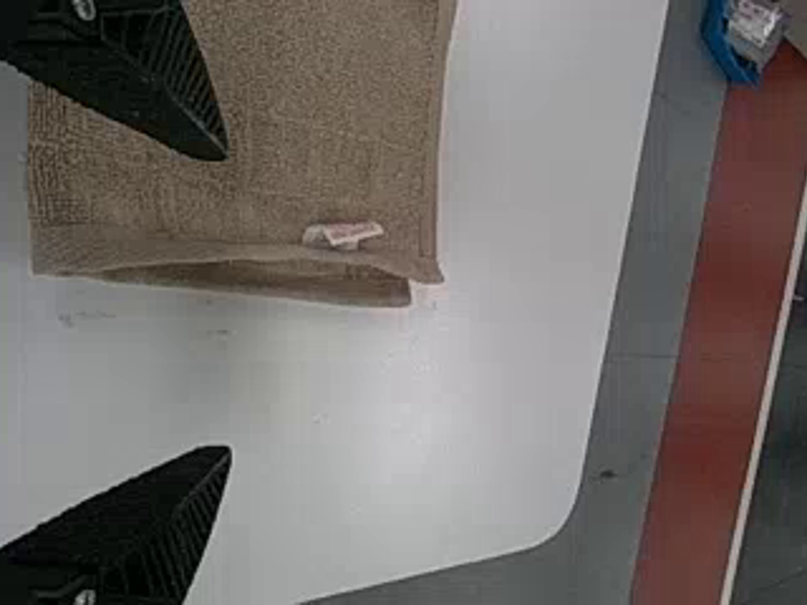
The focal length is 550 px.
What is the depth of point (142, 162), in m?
0.214
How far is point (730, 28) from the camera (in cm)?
179.6
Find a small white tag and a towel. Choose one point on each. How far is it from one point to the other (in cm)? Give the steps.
Small white tag: at (344, 235), depth ≈ 26.8 cm
Towel: at (311, 139), depth ≈ 25.0 cm
Difference in the image plane ≈ 4.3 cm
Depth difference = 26.8 − 25.0 = 1.8 cm
Distance = √(difference in the image plane² + depth difference²) = √(4.3² + 1.8²) = 4.7 cm
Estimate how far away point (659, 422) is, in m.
2.020
